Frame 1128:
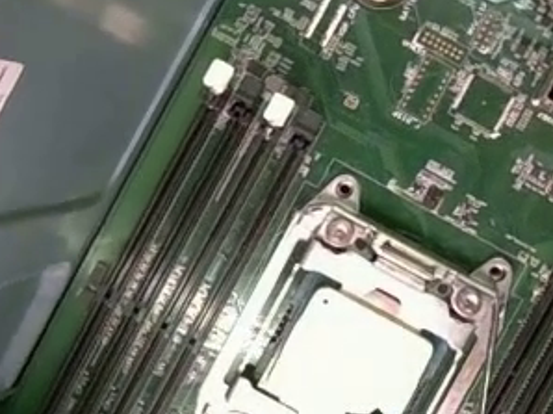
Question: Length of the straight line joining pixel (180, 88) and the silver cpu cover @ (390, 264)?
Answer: 0.09 metres

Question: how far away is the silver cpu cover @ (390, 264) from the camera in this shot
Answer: 0.23 metres

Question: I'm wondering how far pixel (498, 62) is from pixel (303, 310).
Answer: 0.10 metres

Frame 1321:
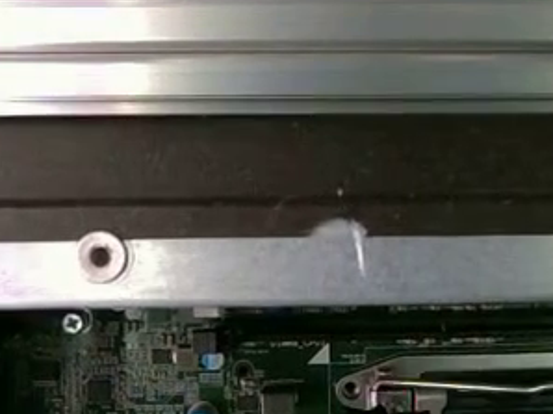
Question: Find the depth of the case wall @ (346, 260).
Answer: 0.07 metres

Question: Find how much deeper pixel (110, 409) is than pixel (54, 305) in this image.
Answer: 0.15 metres

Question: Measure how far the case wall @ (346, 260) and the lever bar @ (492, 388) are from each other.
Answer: 0.16 metres

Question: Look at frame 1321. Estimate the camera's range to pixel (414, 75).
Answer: 0.24 metres

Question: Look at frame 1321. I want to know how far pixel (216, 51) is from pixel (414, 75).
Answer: 0.07 metres

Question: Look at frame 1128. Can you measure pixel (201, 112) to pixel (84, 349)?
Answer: 0.09 metres

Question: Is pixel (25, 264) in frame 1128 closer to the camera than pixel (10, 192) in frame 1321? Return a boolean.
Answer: False

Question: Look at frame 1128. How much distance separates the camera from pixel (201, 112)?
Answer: 0.23 metres

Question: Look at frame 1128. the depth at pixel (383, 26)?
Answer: 0.23 metres

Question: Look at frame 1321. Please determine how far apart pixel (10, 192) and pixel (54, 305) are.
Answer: 0.01 metres

